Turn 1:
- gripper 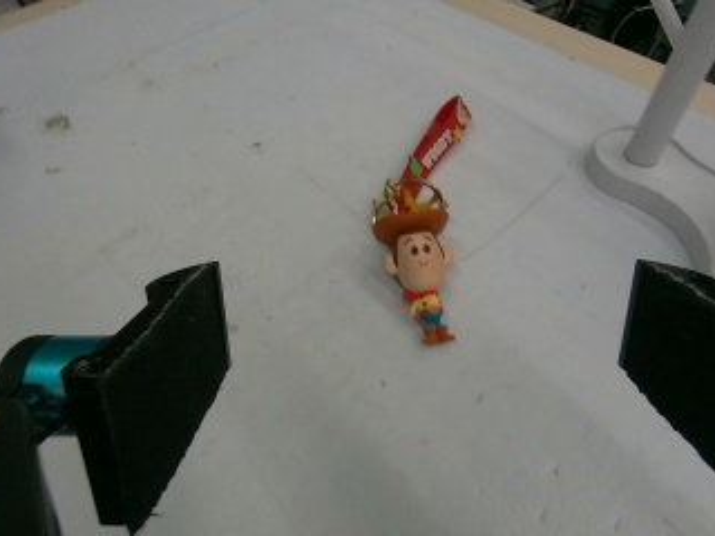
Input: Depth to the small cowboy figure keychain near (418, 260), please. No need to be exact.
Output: 24 cm
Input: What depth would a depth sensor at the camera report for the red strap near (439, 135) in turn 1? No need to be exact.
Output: 31 cm
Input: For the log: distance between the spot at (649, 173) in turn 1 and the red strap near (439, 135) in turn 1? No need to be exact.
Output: 13 cm
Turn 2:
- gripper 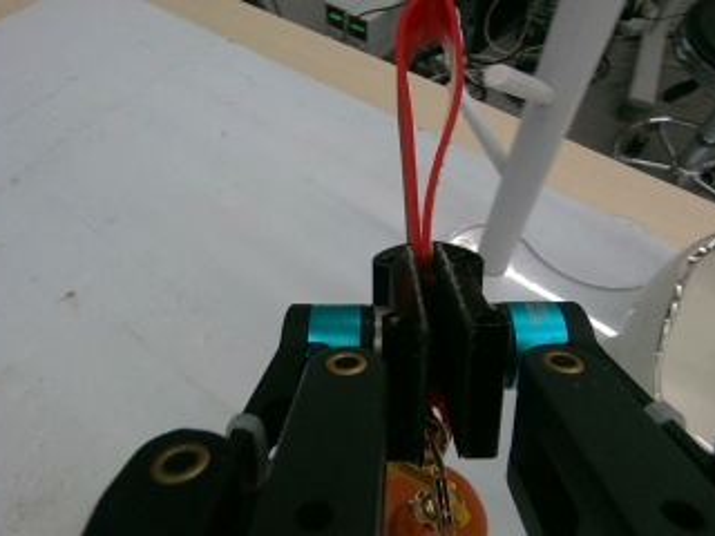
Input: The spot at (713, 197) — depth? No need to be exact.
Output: 114 cm
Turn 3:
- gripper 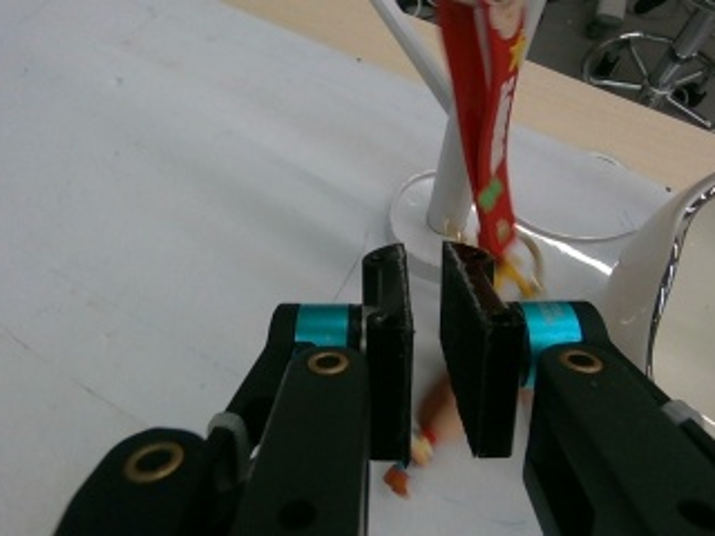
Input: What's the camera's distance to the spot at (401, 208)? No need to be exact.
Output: 25 cm
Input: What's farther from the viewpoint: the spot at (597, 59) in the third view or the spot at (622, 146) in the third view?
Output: the spot at (597, 59) in the third view
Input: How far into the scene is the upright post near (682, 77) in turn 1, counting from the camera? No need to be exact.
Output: 25 cm
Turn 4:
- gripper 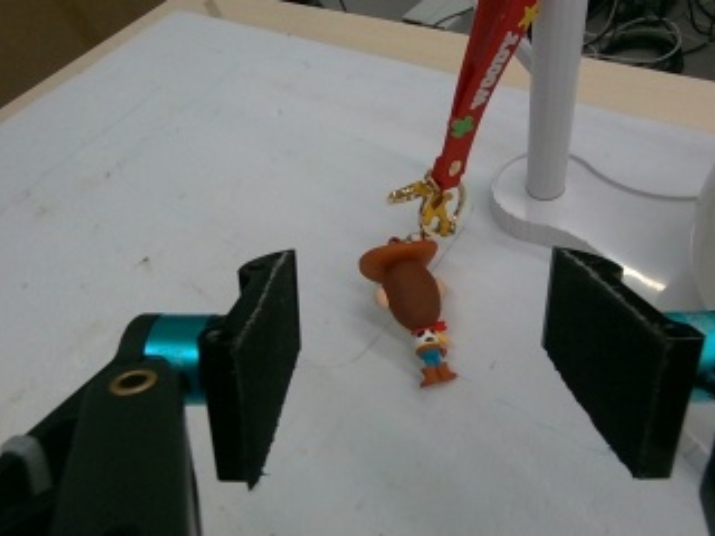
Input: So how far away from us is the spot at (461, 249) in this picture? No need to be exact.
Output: 27 cm
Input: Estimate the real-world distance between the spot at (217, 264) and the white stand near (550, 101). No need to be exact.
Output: 21 cm
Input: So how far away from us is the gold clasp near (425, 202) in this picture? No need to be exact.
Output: 23 cm
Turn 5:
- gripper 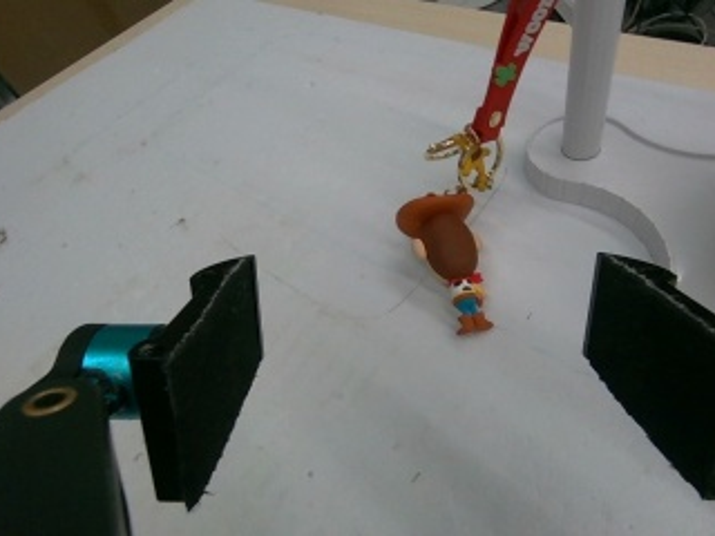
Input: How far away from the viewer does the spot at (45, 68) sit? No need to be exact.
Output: 172 cm
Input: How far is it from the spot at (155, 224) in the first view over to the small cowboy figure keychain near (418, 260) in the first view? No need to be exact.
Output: 16 cm
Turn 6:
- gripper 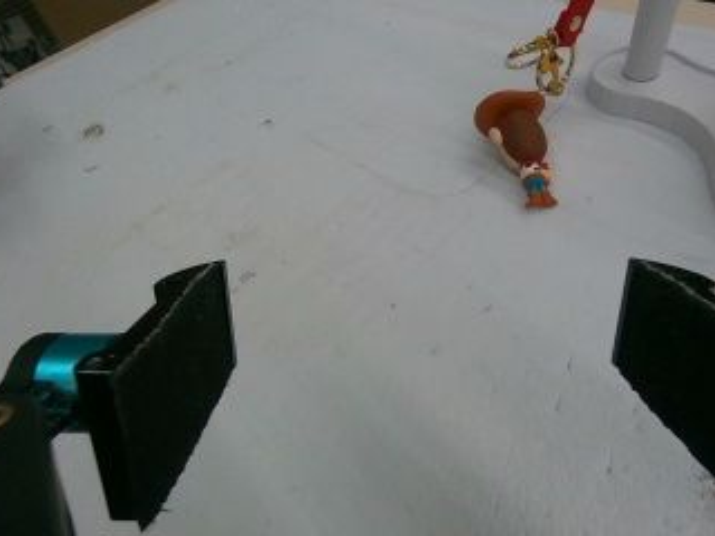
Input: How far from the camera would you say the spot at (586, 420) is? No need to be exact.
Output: 18 cm
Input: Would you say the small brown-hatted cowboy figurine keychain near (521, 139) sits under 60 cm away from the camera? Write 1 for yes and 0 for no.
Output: 1
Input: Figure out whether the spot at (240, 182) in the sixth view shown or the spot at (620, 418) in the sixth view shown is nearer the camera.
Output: the spot at (620, 418) in the sixth view shown
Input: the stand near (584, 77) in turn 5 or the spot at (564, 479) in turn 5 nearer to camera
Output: the spot at (564, 479) in turn 5
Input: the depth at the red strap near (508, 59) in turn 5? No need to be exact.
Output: 20 cm
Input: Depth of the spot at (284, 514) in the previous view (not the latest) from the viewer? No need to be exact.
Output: 19 cm
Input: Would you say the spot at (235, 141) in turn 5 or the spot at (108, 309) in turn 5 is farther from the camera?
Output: the spot at (235, 141) in turn 5
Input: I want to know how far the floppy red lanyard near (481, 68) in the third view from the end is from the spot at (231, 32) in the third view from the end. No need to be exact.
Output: 39 cm
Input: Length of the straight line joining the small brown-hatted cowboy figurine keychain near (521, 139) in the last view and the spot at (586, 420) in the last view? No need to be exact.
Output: 15 cm
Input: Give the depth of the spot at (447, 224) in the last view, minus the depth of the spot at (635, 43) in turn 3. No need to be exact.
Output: -88 cm
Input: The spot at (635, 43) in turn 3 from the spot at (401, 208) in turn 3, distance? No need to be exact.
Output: 121 cm
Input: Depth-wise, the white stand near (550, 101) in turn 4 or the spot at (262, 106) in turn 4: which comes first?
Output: the white stand near (550, 101) in turn 4
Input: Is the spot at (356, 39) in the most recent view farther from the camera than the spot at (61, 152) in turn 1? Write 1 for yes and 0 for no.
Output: 1
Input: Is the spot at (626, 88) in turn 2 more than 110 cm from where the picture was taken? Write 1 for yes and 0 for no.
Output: 1
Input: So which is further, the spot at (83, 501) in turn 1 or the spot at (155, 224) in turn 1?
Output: the spot at (155, 224) in turn 1
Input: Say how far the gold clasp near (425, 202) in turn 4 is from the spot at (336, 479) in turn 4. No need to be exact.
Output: 13 cm
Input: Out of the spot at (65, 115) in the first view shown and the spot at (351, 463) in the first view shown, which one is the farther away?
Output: the spot at (65, 115) in the first view shown
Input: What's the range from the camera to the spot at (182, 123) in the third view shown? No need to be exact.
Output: 29 cm
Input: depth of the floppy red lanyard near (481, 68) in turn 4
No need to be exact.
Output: 18 cm
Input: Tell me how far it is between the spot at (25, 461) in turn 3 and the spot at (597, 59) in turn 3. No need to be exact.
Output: 135 cm
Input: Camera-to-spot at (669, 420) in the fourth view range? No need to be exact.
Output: 7 cm
